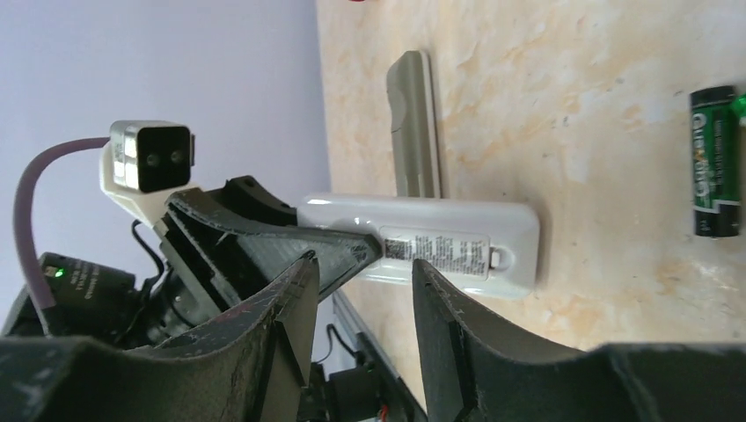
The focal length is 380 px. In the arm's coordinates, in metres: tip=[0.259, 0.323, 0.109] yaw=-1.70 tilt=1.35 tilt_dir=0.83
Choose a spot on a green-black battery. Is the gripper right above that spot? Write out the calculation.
Green-black battery: pixel (716, 129)
Going straight down, the gripper lands at: (564, 244)
Offset right in the image ≈ 0.055 m
Offset up in the image ≈ 0.056 m
Image right, in the arm's axes = (cos(yaw), sin(yaw)) = (cos(-1.70), sin(-1.70)) = (-0.129, -0.992)
Image up, in the arm's axes = (-sin(yaw), cos(yaw)) = (0.992, -0.129)
Move = offset right × image right + offset up × image up = 0.055 × (-0.129, -0.992) + 0.056 × (0.992, -0.129) = (0.048, -0.062) m
Target = tip + move = (0.259, 0.323) + (0.048, -0.062) = (0.307, 0.261) m
Distance to move = √(0.048² + (-0.062)²) = 0.078 m
Lined up (within 0.02 m)? 0.078 ≥ 0.02, so no
